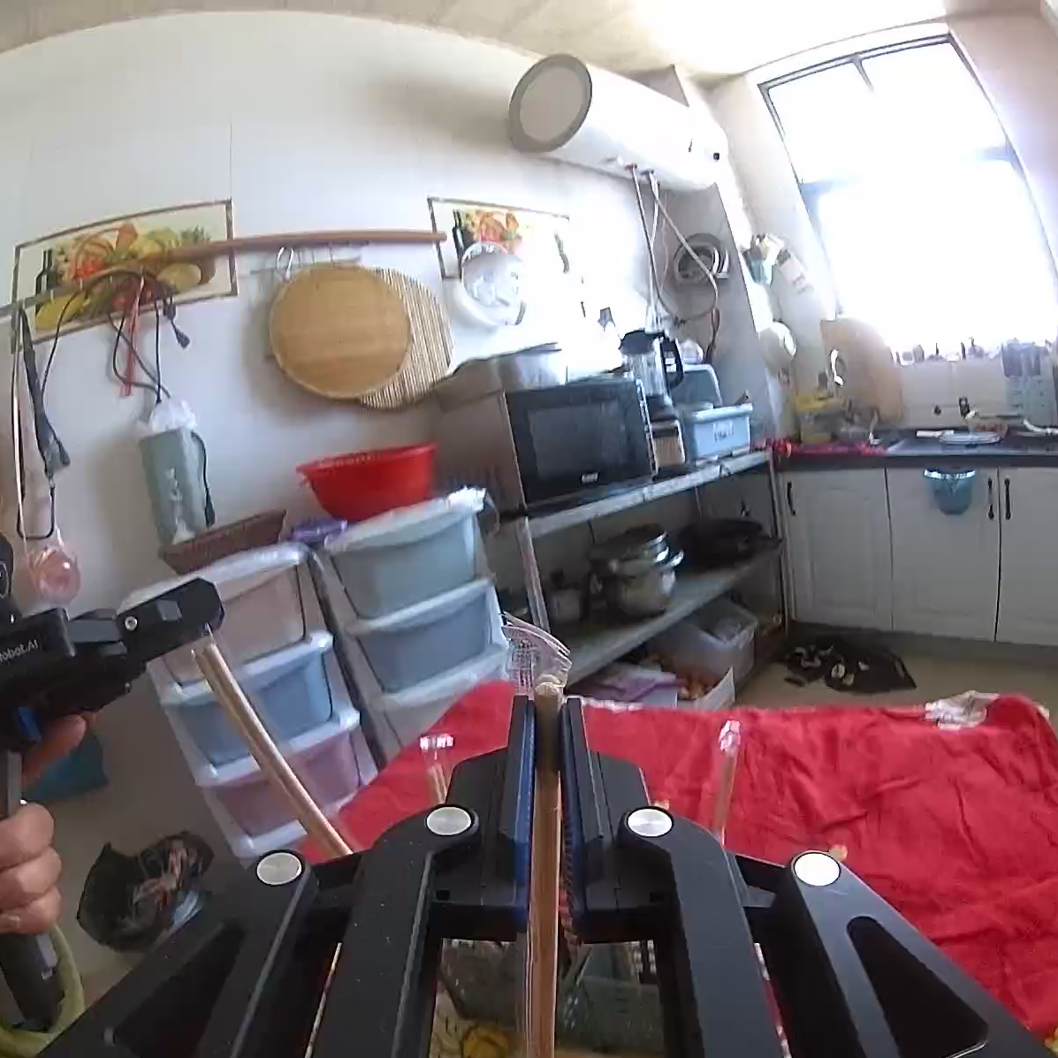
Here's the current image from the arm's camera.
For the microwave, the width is 262mm.
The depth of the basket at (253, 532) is 862mm.
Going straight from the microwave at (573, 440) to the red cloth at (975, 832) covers 1071mm.
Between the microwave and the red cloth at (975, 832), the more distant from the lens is the microwave.
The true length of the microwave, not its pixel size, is 523mm.
